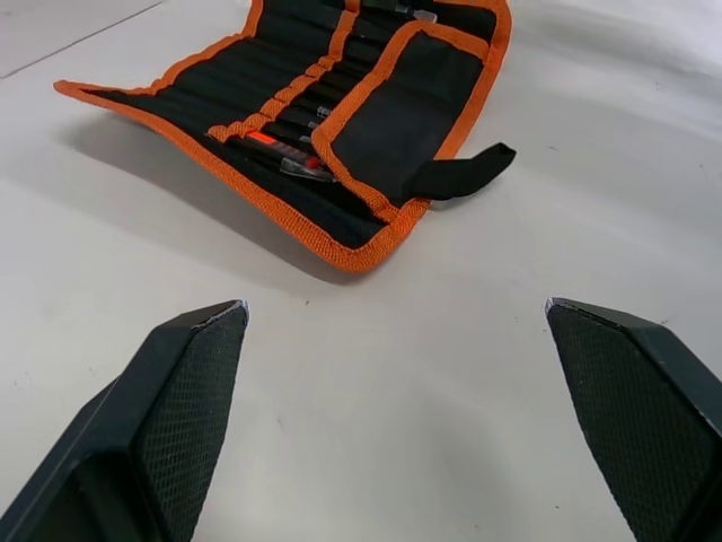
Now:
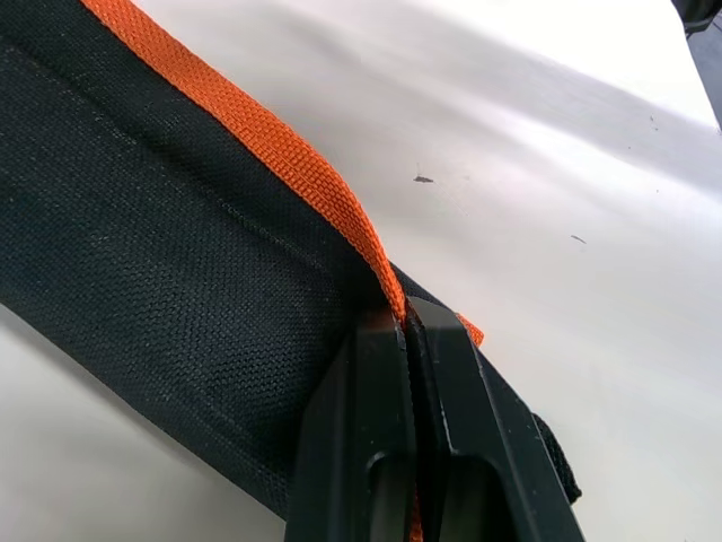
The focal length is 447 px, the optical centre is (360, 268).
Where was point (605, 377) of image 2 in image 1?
[557, 217]
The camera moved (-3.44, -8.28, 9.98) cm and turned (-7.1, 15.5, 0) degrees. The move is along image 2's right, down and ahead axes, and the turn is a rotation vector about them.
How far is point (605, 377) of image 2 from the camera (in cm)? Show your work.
Same point in image 1: (557, 217)
Lens distortion: small
Corrected for the turn = (557, 217) rotated by (7.1, -15.5, 0) degrees = (428, 166)
Shift in y = 166 − 377 = -211 px
Pixels from centre = 166 − 268 = -102 px
Depth = (focal length × move down − pixels from centre × move ahead) ÷ shift = (447 × (-8.28) − (-102) × 9.98) ÷ (-211) = (-3701.16 − (-1017.96)) ÷ (-211) = -2683.2 ÷ (-211) = 12.7 cm
